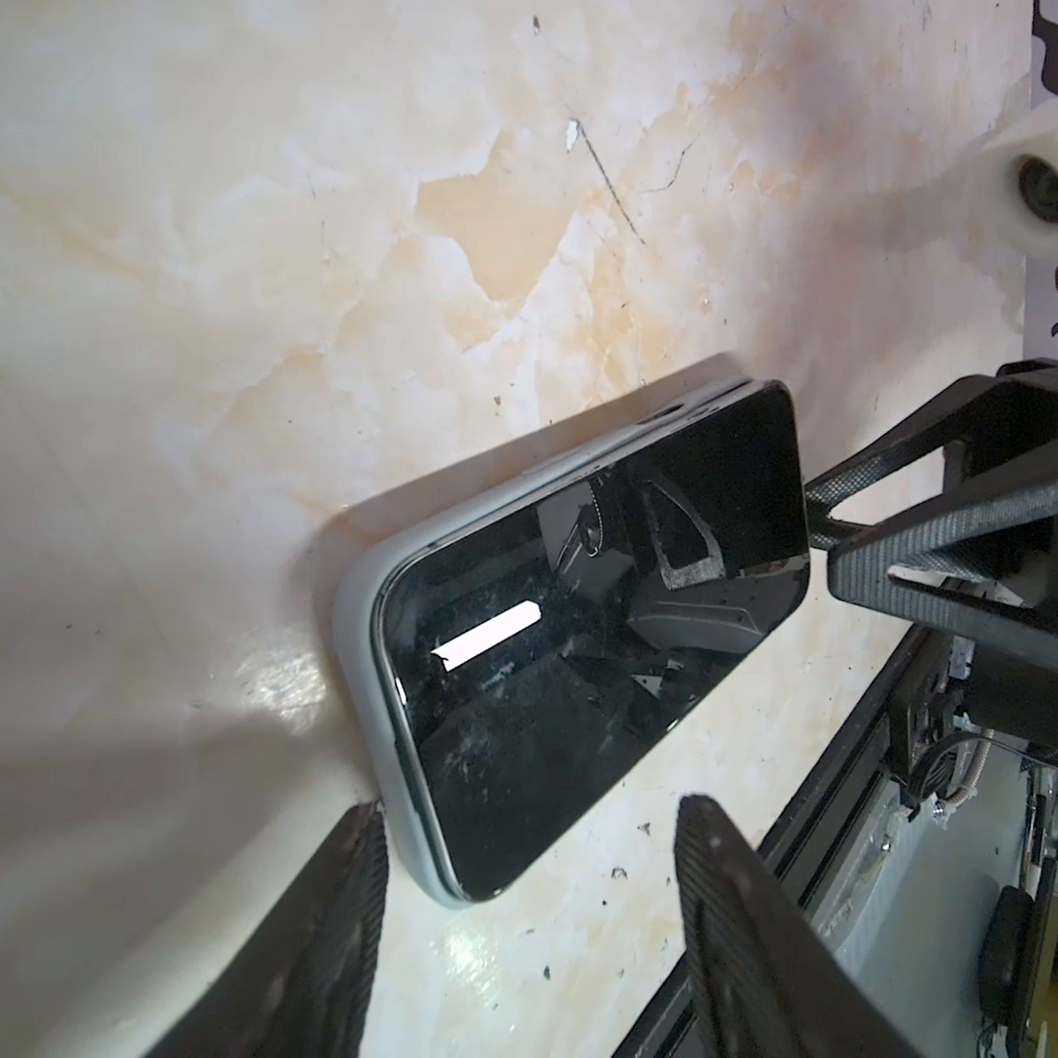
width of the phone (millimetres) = 72
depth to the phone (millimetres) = 123
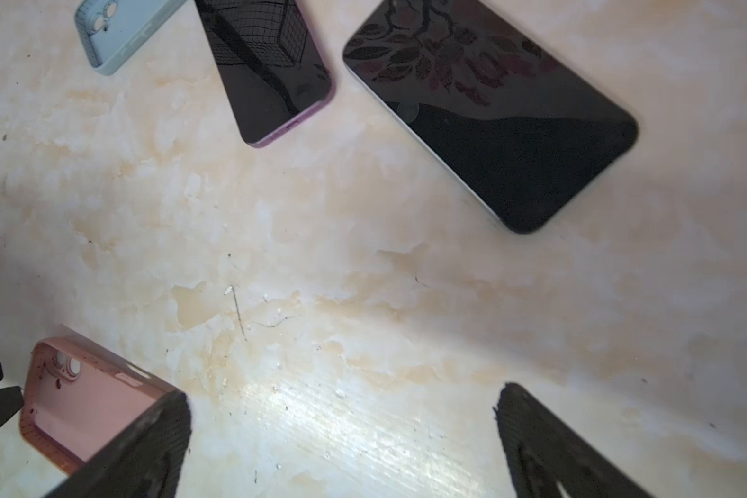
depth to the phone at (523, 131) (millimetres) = 156
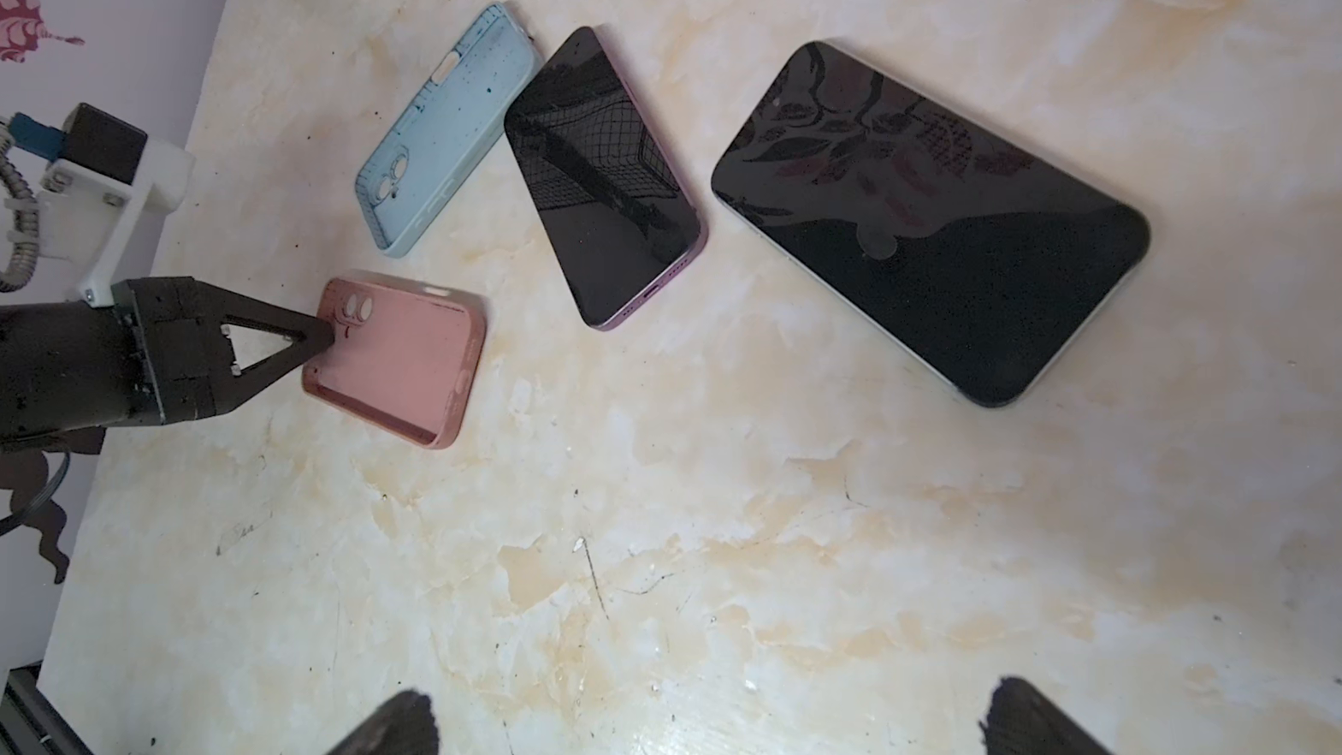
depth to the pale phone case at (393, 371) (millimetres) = 337
